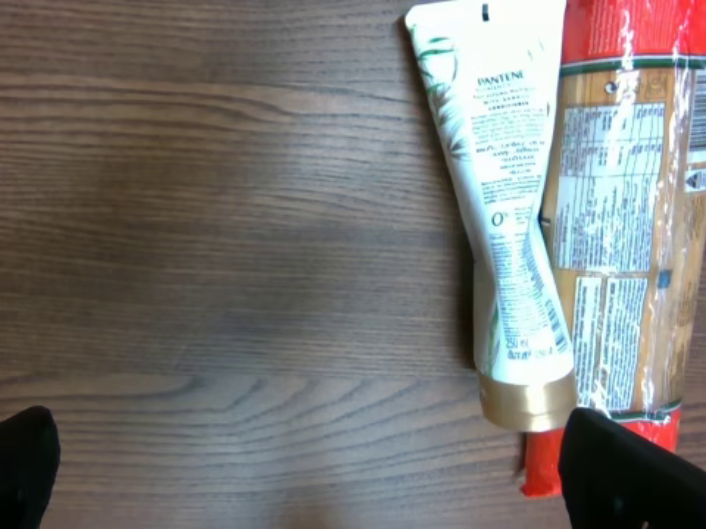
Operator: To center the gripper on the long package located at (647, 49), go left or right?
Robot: right
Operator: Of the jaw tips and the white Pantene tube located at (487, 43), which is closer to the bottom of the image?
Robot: the jaw tips
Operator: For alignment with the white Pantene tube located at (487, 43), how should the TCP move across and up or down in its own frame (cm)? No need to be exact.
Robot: 9 cm right, then 7 cm up
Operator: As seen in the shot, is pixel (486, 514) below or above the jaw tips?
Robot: below
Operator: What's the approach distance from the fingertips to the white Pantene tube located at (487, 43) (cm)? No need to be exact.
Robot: 17 cm
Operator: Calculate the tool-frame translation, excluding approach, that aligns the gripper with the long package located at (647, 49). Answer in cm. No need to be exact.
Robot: 16 cm right, then 7 cm up
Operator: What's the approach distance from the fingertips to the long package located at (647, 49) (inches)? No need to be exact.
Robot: 7 in
